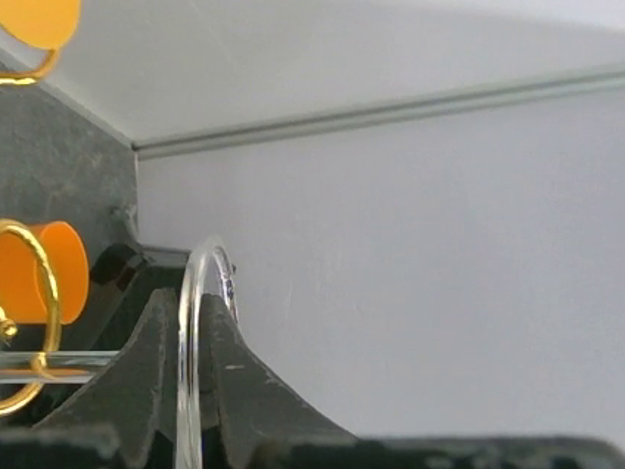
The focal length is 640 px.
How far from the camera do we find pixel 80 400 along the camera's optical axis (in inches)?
3.23

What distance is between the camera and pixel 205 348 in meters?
0.105

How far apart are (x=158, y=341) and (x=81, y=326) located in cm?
55.0

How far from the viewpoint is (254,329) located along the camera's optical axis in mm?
1022

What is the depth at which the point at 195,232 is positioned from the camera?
3.507ft

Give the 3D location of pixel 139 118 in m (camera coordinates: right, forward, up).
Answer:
(-0.278, 0.989, 0.186)

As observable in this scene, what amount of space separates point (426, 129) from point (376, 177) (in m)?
0.107

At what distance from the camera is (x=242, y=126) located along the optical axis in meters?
1.054

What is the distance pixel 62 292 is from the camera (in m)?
0.521

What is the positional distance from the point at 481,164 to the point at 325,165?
0.234 meters

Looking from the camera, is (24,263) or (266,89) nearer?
(24,263)

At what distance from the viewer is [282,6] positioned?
0.729 m

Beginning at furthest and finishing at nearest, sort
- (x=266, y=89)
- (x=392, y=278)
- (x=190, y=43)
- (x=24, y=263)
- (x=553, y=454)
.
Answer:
(x=392, y=278) → (x=266, y=89) → (x=190, y=43) → (x=24, y=263) → (x=553, y=454)

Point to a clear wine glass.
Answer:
(12, 367)

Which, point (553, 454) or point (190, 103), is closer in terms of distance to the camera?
point (553, 454)

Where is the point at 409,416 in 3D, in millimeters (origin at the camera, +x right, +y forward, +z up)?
(134, 962, -263)

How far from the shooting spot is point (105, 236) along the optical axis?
91.7cm

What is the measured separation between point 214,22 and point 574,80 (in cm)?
55.0

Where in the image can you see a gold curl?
[12,254]
